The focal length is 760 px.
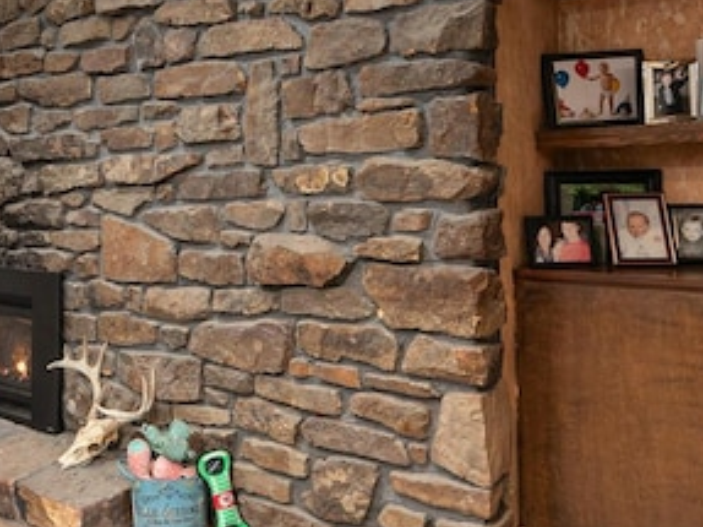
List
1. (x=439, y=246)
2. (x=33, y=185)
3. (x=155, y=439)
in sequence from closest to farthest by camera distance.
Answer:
(x=439, y=246) < (x=155, y=439) < (x=33, y=185)

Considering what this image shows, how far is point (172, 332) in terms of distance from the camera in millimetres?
2760

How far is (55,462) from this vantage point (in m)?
2.84

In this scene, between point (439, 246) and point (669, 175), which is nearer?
point (439, 246)

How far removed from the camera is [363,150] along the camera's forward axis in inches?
90.6

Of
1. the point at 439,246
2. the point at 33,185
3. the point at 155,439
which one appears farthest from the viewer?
the point at 33,185

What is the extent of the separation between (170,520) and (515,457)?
1.11 m

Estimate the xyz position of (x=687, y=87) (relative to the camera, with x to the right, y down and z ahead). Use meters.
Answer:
(1.00, -0.55, 2.48)

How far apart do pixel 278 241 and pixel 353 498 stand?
2.65ft

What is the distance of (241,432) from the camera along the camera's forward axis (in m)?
2.63

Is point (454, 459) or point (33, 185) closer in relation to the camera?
point (454, 459)

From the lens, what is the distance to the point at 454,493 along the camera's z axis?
226cm

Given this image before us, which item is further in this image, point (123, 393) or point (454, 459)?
point (123, 393)

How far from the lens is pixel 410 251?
2247 millimetres

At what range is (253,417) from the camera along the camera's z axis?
8.50ft

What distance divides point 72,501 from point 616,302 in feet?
5.99

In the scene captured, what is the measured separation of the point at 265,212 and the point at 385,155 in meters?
0.46

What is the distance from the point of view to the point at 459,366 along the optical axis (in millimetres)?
2211

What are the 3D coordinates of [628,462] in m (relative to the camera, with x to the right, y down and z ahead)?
(0.77, 0.56, 2.43)

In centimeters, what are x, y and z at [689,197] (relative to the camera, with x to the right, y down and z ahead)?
(105, -22, 262)

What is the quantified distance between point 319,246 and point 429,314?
40 cm

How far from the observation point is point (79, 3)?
114 inches

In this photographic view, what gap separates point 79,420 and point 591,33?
2.43 m
